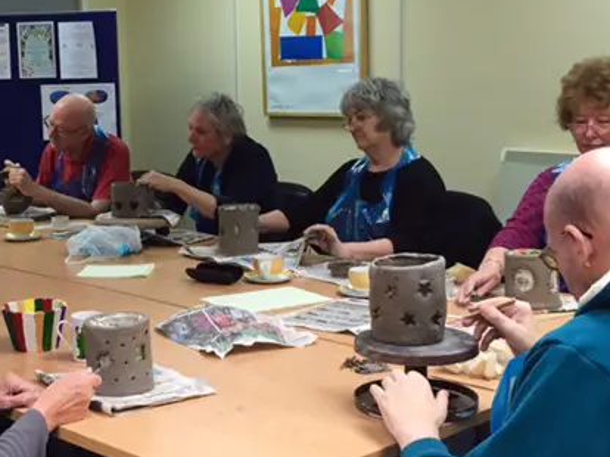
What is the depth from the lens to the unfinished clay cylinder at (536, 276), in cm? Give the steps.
Edges: (533, 249), (534, 309)
Real size parallel to the image plane ~ 12.7 cm
Size in the image = sqrt((534 - 533)**2 + (309 - 249)**2) = 60 px
Focal length ~ 1130 px
Depth = focal length * real size / size in the image = 1130 * 12.7 / 60 = 239.2 cm
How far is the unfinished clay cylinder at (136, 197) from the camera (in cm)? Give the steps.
Edges: (111, 199), (155, 199)
Real size parallel to the image plane ~ 14.3 cm
Size in the image = 155 - 111 = 44 px
Depth = focal length * real size / size in the image = 1130 * 14.3 / 44 = 367.2 cm
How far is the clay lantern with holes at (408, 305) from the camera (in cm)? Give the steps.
Edges: (408, 253), (408, 346)
Real size parallel to the image plane ~ 14.5 cm
Size in the image = 346 - 253 = 93 px
Depth = focal length * real size / size in the image = 1130 * 14.5 / 93 = 176.2 cm
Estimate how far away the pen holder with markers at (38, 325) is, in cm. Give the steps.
Edges: (1, 314), (68, 314)
Real size parallel to the image plane ~ 13.6 cm
Size in the image = 68 - 1 = 67 px
Depth = focal length * real size / size in the image = 1130 * 13.6 / 67 = 229.4 cm
